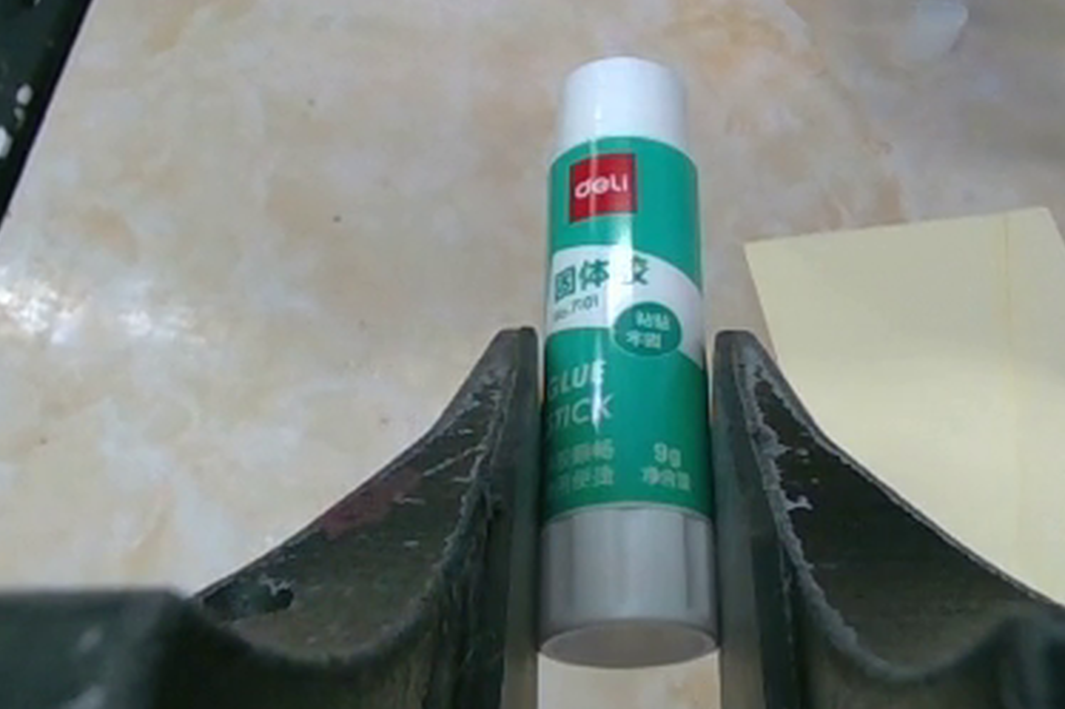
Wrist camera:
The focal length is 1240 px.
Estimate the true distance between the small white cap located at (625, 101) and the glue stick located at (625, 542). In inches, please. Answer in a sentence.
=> The glue stick located at (625, 542) lies at a distance from the small white cap located at (625, 101) of about 2.2 inches.
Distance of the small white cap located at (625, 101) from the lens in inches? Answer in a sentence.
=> The distance from the camera to the small white cap located at (625, 101) comes out to 6.1 inches.
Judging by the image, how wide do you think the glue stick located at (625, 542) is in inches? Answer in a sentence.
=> The real-world width of the glue stick located at (625, 542) is close to 0.7 inches.
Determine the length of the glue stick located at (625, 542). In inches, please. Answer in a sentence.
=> Along its longest axis, the glue stick located at (625, 542) measures 2.9 inches.
